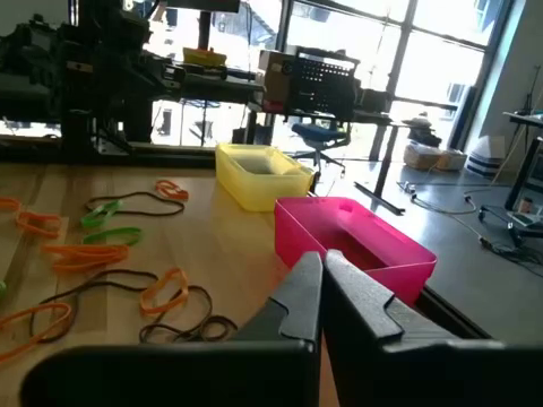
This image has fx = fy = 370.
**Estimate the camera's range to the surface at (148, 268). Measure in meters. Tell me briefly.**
The distance from the camera to the surface at (148, 268) is 0.408 m.

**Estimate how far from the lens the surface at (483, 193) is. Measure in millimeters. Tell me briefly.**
The surface at (483, 193) is at a depth of 4056 mm.

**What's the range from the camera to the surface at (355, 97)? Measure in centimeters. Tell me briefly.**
From the viewpoint of this photo, the surface at (355, 97) is 261.3 cm away.

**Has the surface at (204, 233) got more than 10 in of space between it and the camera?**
yep

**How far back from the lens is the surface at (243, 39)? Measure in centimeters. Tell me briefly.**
Along the camera's viewing axis, the surface at (243, 39) is 349.9 cm out.

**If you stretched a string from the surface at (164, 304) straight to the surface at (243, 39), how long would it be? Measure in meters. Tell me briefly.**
Measured point to point, the surface at (164, 304) and the surface at (243, 39) are 3.563 m apart.

